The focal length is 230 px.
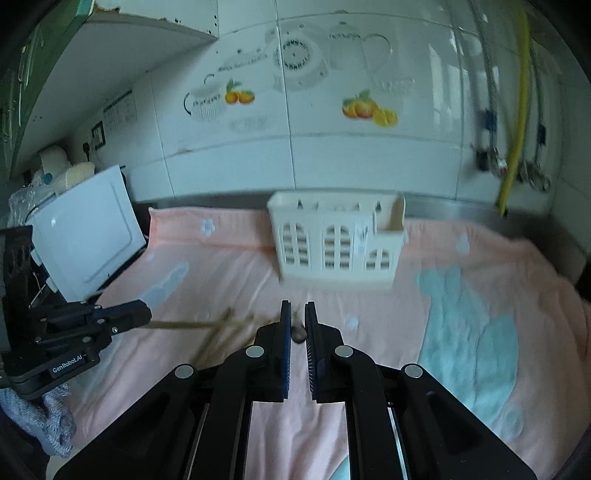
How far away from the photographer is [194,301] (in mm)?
363

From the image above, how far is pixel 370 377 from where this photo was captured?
6.5 centimetres

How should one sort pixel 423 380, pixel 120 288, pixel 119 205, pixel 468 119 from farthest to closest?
pixel 119 205, pixel 120 288, pixel 468 119, pixel 423 380

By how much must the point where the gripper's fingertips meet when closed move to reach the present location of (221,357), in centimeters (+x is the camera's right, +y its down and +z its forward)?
(-10.0, 10.6, 14.1)

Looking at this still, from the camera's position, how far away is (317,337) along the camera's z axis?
0.298ft

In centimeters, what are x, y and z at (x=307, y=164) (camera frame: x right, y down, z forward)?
(2.5, -16.7, 41.7)

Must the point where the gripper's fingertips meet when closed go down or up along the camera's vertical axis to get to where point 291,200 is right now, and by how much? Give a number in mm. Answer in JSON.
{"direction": "up", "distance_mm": 117}

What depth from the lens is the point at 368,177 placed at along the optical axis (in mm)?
400

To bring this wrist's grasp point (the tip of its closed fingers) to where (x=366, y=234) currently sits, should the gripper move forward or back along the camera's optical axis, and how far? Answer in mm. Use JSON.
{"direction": "forward", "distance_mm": 165}

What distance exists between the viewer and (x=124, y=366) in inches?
9.64

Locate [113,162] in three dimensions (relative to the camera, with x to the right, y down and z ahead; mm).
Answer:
(-578, -283, 514)

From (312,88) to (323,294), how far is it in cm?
36.1

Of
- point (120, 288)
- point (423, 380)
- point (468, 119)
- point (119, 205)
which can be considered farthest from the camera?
point (119, 205)

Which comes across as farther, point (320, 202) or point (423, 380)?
point (320, 202)

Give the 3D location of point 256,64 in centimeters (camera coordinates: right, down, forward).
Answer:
(-7.2, -35.2, 31.5)

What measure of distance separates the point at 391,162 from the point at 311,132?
15.9 centimetres

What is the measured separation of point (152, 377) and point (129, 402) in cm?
5.8

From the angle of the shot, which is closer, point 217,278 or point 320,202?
point 320,202

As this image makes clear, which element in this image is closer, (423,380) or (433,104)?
(423,380)

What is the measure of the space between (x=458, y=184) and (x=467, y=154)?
6.6 cm

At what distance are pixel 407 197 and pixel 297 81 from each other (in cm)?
29.8

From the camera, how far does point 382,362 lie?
0.243m

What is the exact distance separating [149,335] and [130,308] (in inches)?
7.93

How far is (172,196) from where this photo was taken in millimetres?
534

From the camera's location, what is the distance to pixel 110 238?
0.429m

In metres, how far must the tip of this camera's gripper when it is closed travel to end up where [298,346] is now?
0.176

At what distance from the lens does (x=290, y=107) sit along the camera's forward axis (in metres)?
0.358
